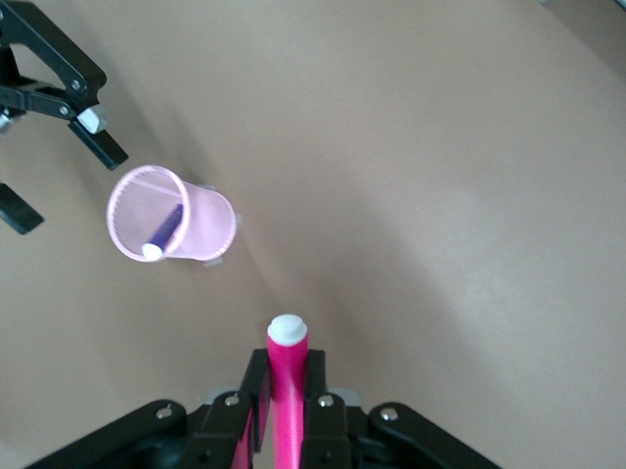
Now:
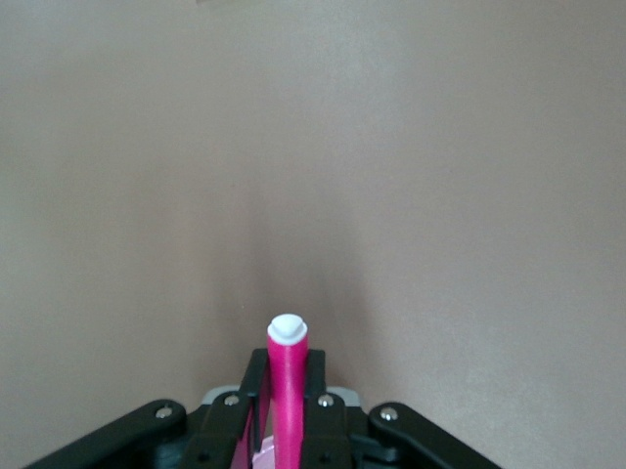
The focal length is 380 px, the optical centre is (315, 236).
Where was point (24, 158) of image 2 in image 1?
out of view
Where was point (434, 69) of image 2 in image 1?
out of view
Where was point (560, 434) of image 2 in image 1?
[309, 151]
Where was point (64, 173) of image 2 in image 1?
[1, 139]
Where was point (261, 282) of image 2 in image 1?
[136, 147]
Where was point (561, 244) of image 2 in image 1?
[290, 46]
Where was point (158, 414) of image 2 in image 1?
on the gripper
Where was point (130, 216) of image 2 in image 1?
[51, 146]
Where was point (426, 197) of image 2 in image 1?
[210, 54]
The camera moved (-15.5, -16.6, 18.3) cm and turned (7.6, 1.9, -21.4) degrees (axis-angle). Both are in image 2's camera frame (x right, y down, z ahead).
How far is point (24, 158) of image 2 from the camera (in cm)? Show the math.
In image 1: out of view, so can't triangulate
Depth ≈ 38.5 cm
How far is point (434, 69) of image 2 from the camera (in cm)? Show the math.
In image 1: out of view, so can't triangulate
Depth ≈ 33.9 cm
